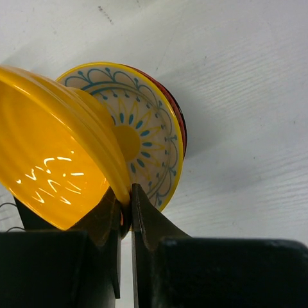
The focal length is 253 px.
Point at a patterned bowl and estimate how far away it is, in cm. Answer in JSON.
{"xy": [143, 137], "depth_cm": 20.5}
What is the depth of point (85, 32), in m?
0.286
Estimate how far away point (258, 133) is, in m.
0.229
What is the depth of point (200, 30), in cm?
23.6
